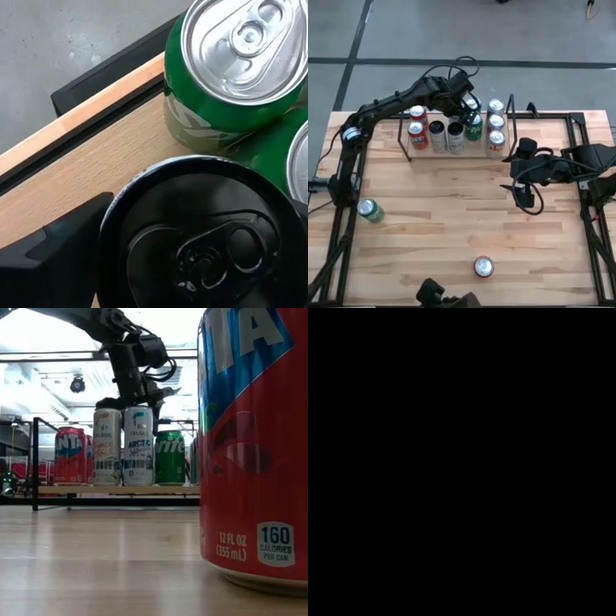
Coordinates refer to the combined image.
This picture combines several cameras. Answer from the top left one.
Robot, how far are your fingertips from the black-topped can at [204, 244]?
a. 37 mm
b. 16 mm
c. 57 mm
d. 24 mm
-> a. 37 mm
